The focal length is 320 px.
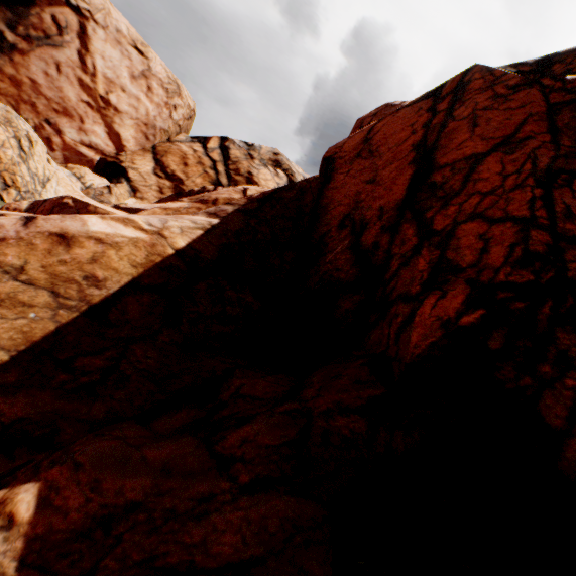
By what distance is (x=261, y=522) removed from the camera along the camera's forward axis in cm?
418

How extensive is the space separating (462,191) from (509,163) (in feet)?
3.76

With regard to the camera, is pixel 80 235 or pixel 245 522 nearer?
pixel 245 522

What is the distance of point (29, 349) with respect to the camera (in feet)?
21.7

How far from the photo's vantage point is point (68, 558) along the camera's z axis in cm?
378

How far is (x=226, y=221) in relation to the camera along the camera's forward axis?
10.8 metres

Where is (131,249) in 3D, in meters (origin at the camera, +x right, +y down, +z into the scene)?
(-3.85, -0.95, 8.12)

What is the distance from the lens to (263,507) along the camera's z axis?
4299 millimetres

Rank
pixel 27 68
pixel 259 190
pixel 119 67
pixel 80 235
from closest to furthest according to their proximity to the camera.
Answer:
pixel 80 235 < pixel 259 190 < pixel 27 68 < pixel 119 67

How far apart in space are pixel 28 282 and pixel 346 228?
8446mm

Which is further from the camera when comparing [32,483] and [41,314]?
[41,314]

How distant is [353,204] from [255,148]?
37358mm

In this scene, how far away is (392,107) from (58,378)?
16.4 meters

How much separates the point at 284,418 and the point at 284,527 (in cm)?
164

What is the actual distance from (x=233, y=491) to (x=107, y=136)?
1421 inches

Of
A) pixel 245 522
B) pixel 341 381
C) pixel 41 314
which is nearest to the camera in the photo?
pixel 245 522

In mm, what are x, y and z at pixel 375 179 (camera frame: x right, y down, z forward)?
(2998, -3707, 10845)

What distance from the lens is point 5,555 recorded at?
12.4ft

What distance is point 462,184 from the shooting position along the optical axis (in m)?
8.00

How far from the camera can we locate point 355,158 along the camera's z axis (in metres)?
12.2

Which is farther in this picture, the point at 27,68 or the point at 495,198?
the point at 27,68

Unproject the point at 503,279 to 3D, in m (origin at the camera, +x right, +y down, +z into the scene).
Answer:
(4.14, -0.16, 6.03)

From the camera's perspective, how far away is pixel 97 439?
5082mm
